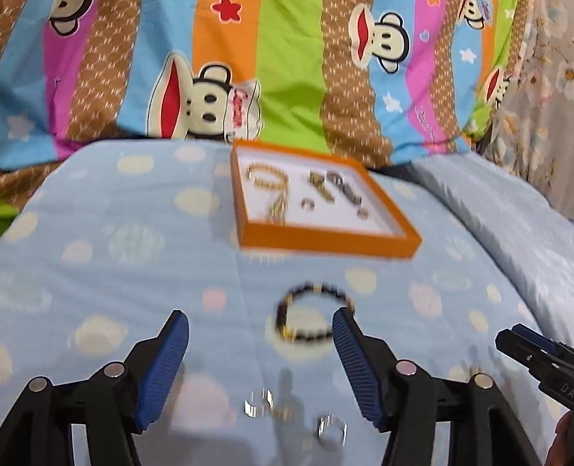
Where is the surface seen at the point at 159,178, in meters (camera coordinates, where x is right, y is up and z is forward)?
(-0.153, 0.067, 0.313)

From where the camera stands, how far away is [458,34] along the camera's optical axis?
2.159ft

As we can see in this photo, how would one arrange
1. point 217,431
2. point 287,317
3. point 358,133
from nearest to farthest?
1. point 217,431
2. point 287,317
3. point 358,133

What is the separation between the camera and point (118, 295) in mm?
181

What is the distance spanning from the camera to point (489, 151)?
101.4 cm

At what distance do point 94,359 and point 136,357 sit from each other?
10.5cm

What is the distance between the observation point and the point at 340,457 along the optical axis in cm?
13.4

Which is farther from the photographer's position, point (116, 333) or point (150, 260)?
point (150, 260)

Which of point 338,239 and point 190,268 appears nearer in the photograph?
point 190,268

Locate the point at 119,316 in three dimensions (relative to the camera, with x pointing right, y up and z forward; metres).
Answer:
(-0.117, -0.059, 0.169)

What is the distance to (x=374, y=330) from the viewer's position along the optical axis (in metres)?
0.224

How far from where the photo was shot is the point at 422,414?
56 millimetres

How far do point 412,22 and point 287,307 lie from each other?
0.818 metres

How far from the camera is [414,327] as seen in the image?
23.7cm

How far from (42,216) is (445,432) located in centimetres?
41.8

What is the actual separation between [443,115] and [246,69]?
23.77 inches

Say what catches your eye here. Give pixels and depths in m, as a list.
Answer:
- blue dotted bedspread (112, 261): 0.202 m

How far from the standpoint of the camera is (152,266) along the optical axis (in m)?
0.213
